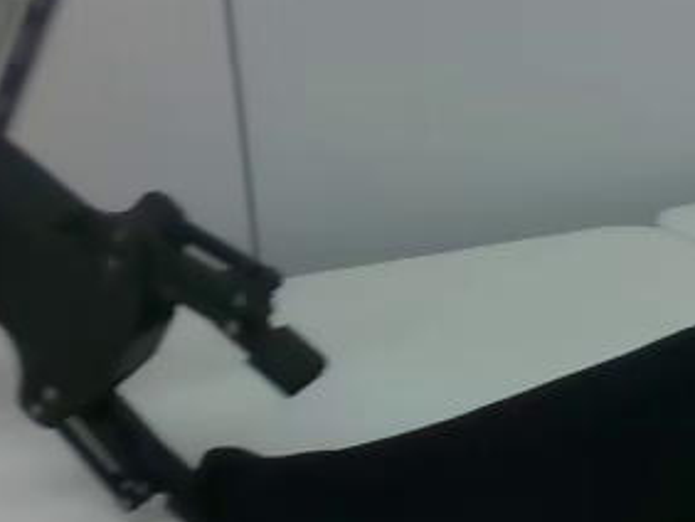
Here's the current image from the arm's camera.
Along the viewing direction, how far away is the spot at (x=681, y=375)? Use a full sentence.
Seen from the camera, the spot at (x=681, y=375) lies at a depth of 586mm.
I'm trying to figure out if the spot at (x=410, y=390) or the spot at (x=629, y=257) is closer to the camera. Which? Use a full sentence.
Out of the spot at (x=410, y=390) and the spot at (x=629, y=257), closest to the camera is the spot at (x=410, y=390).
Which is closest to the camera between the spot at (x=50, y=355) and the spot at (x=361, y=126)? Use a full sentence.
Between the spot at (x=50, y=355) and the spot at (x=361, y=126), the one that comes first in depth is the spot at (x=50, y=355).
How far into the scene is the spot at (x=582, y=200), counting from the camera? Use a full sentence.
The spot at (x=582, y=200) is at a depth of 888mm.
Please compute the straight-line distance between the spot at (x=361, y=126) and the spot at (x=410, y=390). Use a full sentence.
A string stretched from the spot at (x=361, y=126) to the spot at (x=410, y=390) would measure 257mm.
